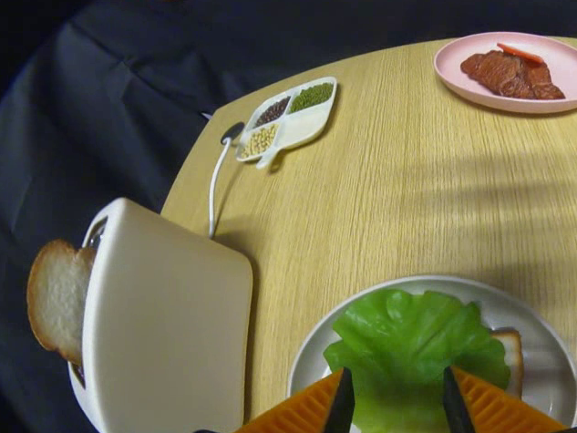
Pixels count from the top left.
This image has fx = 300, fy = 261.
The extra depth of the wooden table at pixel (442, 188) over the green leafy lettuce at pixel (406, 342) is 7 cm.
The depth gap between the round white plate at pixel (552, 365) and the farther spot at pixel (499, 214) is 9 cm.
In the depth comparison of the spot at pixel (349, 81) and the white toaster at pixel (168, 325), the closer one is the white toaster at pixel (168, 325).
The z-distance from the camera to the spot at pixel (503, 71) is 23 cm.
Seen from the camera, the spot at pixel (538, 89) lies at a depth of 20 cm.
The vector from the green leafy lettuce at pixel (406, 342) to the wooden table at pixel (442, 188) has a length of 16 cm.
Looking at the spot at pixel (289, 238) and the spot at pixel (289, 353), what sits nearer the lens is the spot at pixel (289, 353).
